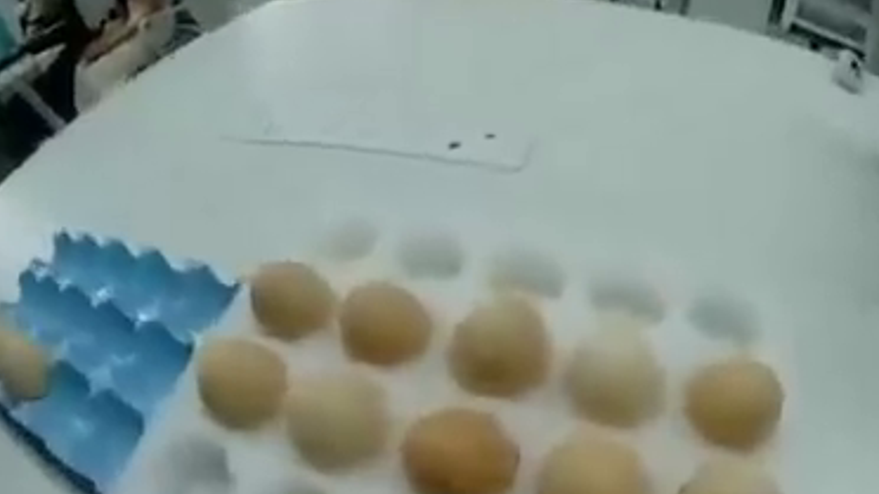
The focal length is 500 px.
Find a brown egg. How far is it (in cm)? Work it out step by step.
Location: (459, 455)
Opposite edges: (402, 457), (518, 457)
Size in the image = 518 − 402 = 116 px
Real size ≈ 4.3 cm
Distance = focal length × real size ÷ size in the image = 500 × 4.3 ÷ 116 = 18.5 cm
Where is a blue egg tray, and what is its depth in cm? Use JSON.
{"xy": [119, 317], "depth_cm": 24.1}
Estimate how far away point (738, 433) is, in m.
0.174
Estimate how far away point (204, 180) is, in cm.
38.6
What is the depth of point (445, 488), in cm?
16.9
